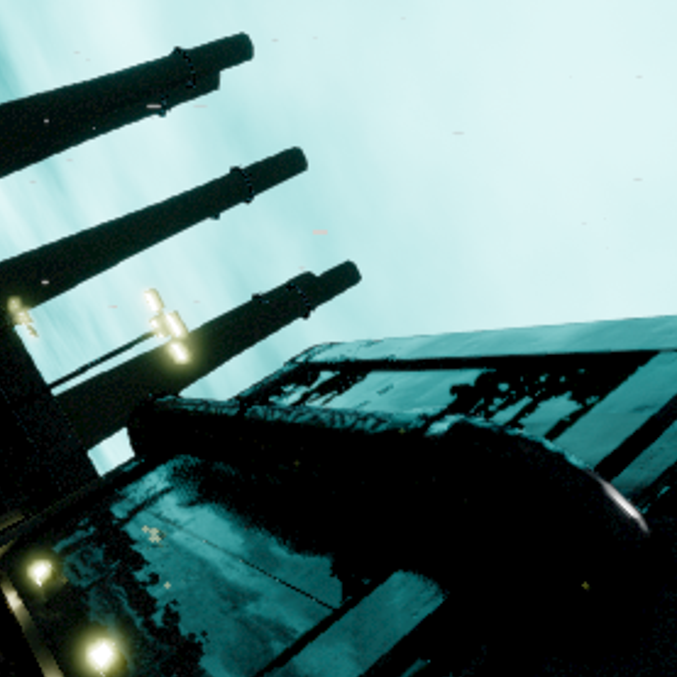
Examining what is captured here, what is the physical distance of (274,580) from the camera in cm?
903

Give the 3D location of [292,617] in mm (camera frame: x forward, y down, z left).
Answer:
(8069, 2881, 426)

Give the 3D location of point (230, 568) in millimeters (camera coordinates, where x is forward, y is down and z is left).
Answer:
(9922, 2912, 1288)

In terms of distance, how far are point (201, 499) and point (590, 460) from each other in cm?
725

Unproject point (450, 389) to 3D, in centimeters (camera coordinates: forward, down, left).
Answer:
(1231, 84, -186)

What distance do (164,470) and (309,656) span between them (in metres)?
9.54

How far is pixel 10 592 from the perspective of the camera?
13073mm

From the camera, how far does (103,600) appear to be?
10903mm

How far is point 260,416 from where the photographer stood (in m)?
11.1

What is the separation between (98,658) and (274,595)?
2073mm

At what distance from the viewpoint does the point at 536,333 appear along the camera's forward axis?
12.3 m

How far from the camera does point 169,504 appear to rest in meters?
13.6

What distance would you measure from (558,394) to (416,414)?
3161 millimetres

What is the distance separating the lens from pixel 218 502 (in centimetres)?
1252

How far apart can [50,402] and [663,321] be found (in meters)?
49.9

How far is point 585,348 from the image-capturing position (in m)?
10.7

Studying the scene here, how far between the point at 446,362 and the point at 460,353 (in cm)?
39

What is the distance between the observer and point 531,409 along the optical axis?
10095 millimetres
